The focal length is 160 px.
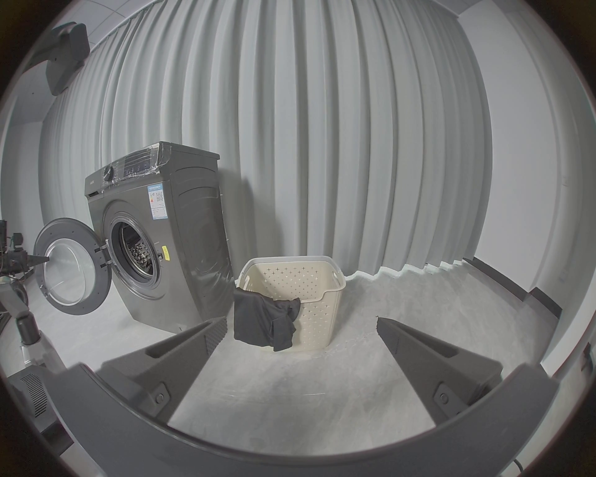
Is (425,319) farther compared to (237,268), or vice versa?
(237,268)

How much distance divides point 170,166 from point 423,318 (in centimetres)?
135.8

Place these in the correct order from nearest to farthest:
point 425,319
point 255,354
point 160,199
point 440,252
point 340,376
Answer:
1. point 160,199
2. point 340,376
3. point 255,354
4. point 425,319
5. point 440,252

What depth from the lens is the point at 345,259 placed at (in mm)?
1111

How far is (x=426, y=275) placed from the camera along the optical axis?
3.643 ft

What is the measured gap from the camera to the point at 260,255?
1062 mm

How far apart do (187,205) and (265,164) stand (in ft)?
1.80

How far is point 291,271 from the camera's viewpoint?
2.458 ft

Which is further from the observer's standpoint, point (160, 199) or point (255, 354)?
point (255, 354)

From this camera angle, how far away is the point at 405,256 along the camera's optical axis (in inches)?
43.89

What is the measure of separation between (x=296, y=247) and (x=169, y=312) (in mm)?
804

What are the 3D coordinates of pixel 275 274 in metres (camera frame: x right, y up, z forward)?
(-0.107, -0.168, 0.748)

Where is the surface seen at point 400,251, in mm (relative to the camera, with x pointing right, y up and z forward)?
(779, -101, 1107)

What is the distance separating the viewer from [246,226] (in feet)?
3.44

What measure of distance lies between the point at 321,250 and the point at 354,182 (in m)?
0.48

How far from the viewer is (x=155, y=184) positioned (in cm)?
38.1

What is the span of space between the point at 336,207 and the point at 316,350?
2.661 feet

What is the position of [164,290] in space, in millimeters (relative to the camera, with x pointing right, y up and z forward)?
(-558, -218, 532)

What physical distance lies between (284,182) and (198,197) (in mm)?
517

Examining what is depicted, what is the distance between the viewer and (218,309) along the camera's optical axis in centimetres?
72.0

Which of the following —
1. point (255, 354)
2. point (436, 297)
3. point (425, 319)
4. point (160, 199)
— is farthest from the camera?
point (436, 297)

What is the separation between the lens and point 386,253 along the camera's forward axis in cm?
114.7

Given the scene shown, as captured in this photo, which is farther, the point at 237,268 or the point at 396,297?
the point at 237,268
